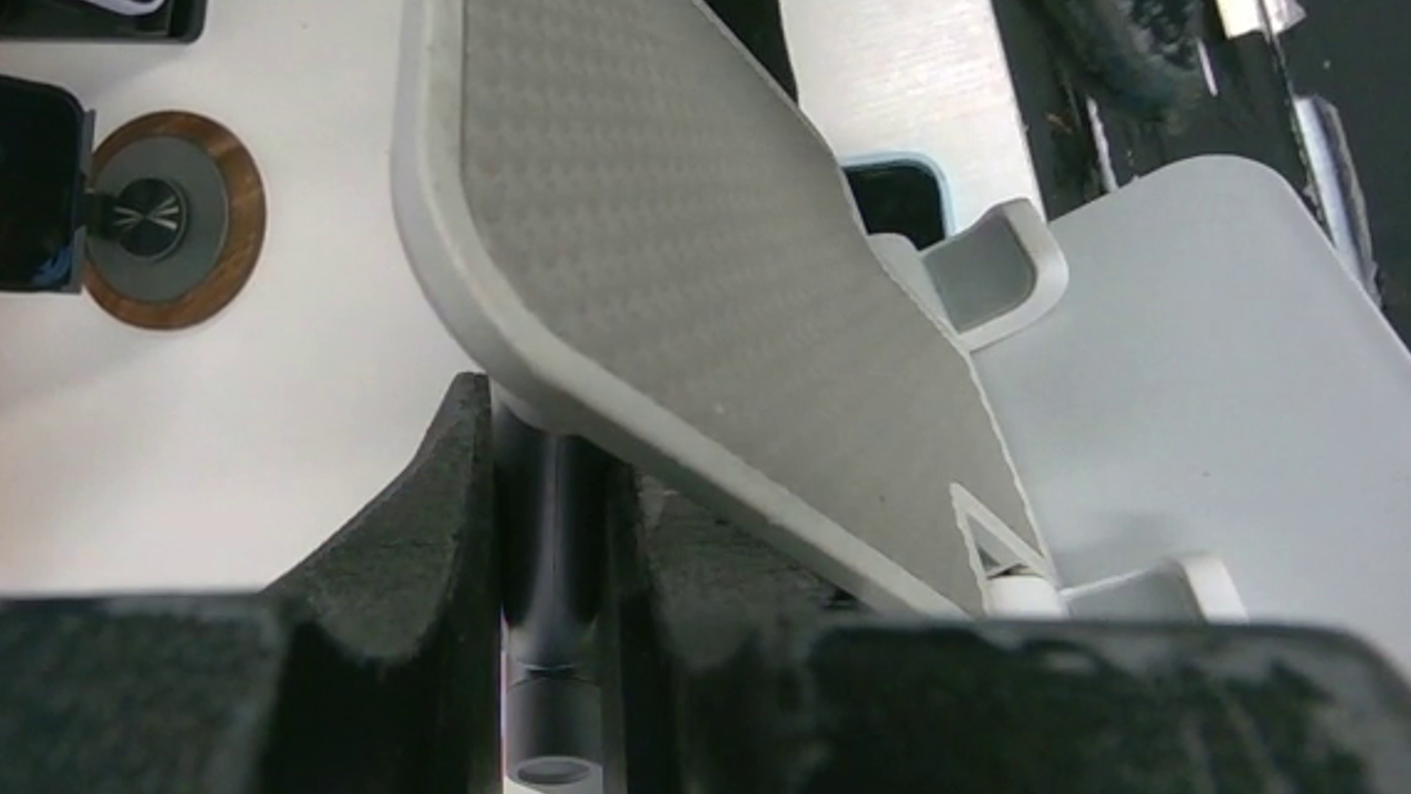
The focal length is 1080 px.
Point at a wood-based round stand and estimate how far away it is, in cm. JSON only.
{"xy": [172, 174], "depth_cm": 44.9}
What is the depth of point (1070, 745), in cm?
3.2
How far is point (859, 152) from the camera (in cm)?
38.6
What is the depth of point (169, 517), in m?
0.45
